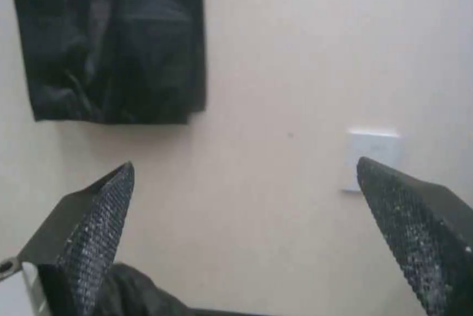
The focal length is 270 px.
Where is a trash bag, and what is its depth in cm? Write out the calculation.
Pixel: (112, 40)
Endpoints: (22, 44), (204, 44)
Apparent size = 204 - 22 = 182 px
True size ≈ 30.8 cm
Depth = focal length · true size / apparent size = 270 · 30.8 / 182 = 45.7 cm
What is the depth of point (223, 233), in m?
0.587
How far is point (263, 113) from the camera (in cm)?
50.9
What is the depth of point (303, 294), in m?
0.612
